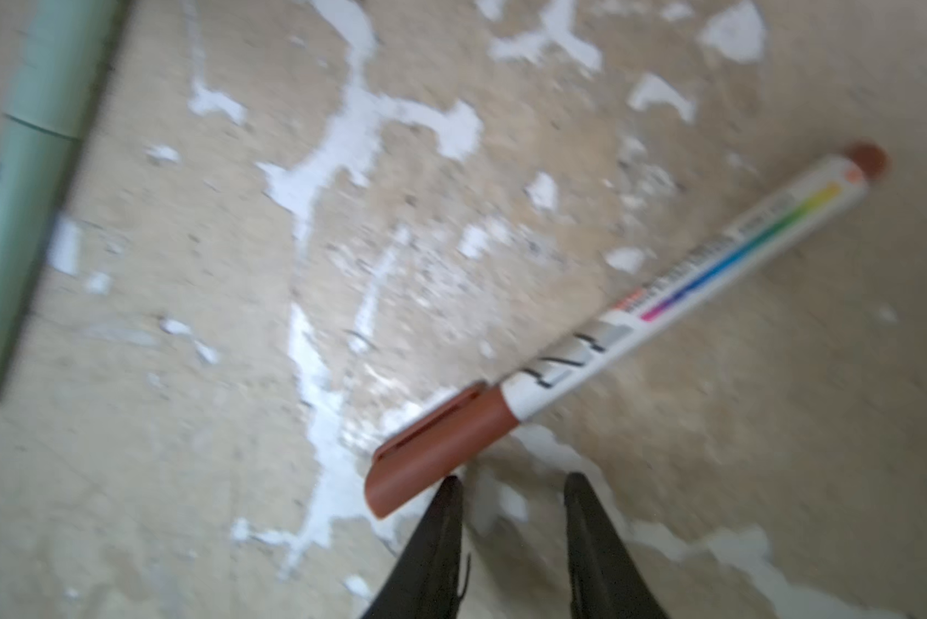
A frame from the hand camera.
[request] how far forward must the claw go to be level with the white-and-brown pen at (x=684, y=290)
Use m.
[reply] 0.017 metres
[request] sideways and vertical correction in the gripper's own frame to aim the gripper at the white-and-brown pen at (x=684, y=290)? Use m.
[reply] right: 0.042 metres and up: 0.048 metres
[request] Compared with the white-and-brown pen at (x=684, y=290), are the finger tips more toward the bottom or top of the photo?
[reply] bottom
